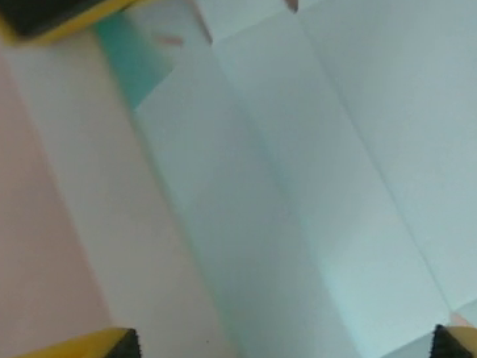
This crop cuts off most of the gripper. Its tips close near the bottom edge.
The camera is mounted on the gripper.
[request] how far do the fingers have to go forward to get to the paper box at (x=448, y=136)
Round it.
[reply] 13 cm
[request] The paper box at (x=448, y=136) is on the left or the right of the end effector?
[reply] right
